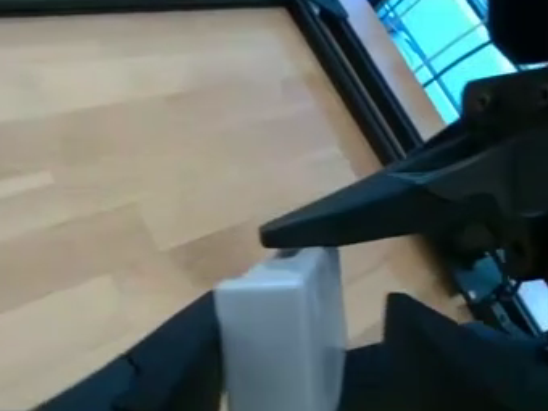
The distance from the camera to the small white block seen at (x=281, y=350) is 87 mm.
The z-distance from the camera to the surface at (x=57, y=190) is 396 mm.
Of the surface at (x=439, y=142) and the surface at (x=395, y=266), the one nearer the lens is the surface at (x=439, y=142).
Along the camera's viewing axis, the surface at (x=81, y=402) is 60 mm out.
